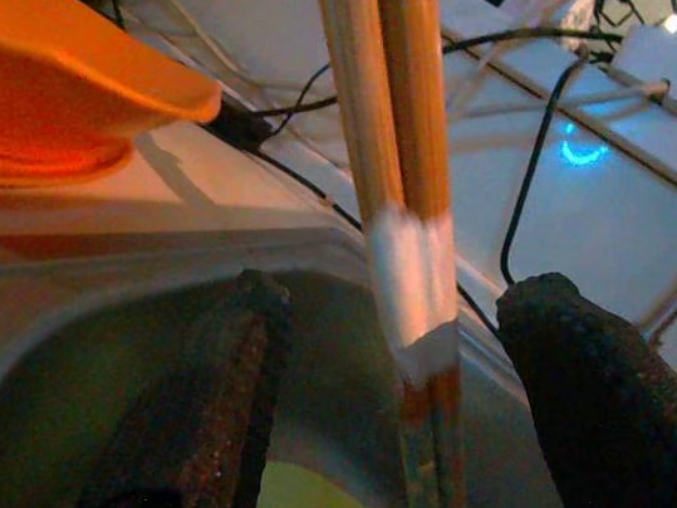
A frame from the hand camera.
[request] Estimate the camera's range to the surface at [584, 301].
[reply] It's roughly 8.5 centimeters from the lens.
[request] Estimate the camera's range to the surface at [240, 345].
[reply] It's roughly 7.5 centimeters from the lens.
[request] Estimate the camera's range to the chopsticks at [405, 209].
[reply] It's roughly 7.1 centimeters from the lens.
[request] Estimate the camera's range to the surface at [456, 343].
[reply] It's roughly 8.5 centimeters from the lens.
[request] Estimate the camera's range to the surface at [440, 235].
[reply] It's roughly 7.4 centimeters from the lens.
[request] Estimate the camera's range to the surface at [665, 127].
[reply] It's roughly 38.7 centimeters from the lens.
